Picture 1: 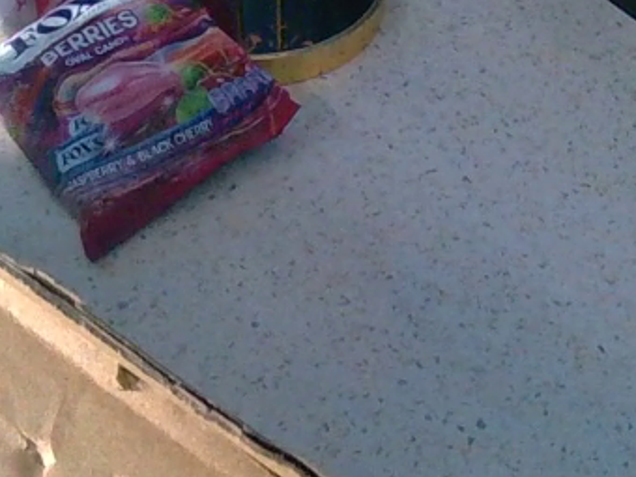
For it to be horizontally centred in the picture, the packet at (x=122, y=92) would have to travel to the right.
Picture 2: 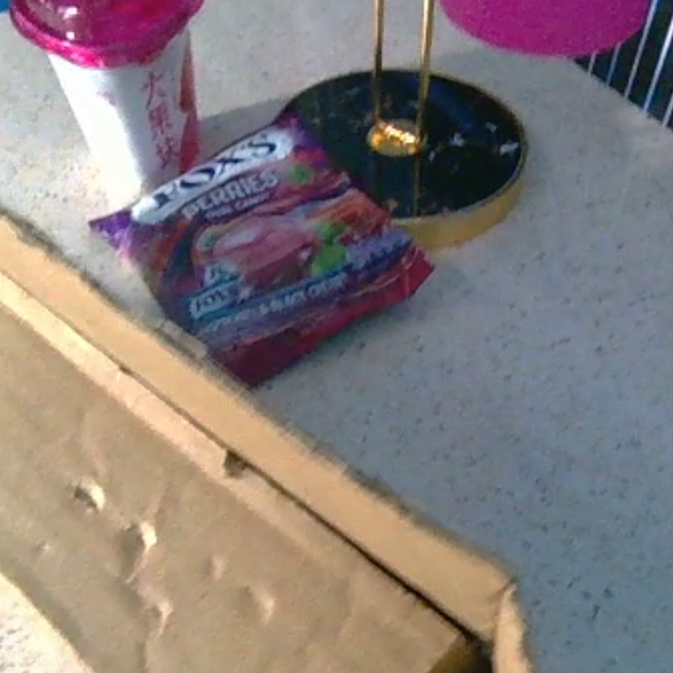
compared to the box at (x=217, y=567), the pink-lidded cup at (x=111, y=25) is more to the left in this shot.
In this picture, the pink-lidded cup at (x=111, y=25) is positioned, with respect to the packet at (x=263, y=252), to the left.
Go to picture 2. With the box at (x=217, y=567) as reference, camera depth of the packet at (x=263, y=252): farther.
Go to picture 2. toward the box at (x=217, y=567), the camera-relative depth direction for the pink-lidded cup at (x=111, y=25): closer
